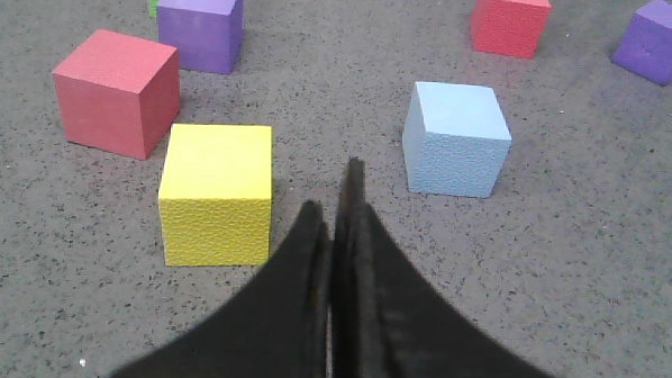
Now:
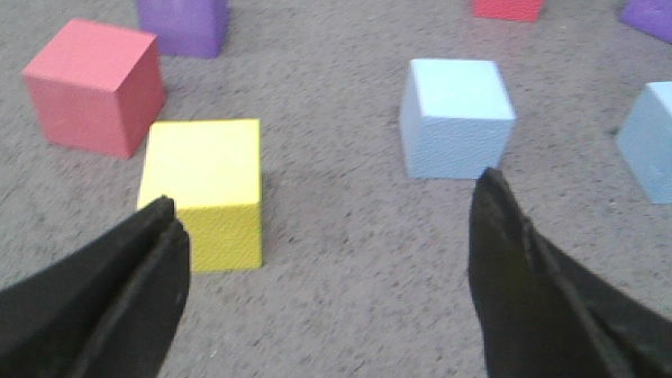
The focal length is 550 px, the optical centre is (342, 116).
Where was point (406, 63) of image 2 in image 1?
[409, 88]
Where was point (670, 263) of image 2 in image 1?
[657, 283]
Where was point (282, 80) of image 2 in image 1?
[292, 97]
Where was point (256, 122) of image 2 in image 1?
[270, 128]
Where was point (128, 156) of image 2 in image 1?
[145, 157]
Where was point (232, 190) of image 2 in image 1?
[246, 186]
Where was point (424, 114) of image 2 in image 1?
[426, 130]
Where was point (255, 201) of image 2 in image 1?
[268, 198]
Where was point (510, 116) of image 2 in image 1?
[508, 137]
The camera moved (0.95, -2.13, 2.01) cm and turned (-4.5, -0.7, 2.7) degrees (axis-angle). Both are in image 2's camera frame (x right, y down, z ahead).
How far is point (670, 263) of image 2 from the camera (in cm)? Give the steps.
In image 1: (657, 283)
Lens distortion: small
Without the rotation = (657, 283) rotated by (4.5, 0.7, -2.7) degrees = (666, 223)
Disparity in y = 223 - 263 = -40 px
Pixels from centre = 223 - 116 = 107 px
Depth = (focal length * move down - pixels from centre * move ahead) / disparity = (550 * (-2.13) - 107 * 2.01) / (-40) = (-1171.5 - 215.07) / (-40) = -1386.57 / (-40) = 34.7 cm
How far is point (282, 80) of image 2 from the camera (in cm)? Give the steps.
In image 1: (292, 97)
Lens distortion: small
Without the rotation = (292, 97) rotated by (4.5, 0.7, -2.7) degrees = (297, 56)
Disparity in y = 56 - 80 = -24 px
Pixels from centre = 56 - 116 = -60 px
Depth = (focal length * move down - pixels from centre * move ahead) / disparity = (550 * (-2.13) - (-60) * 2.01) / (-24) = (-1171.5 - (-120.6)) / (-24) = -1050.9 / (-24) = 43.8 cm
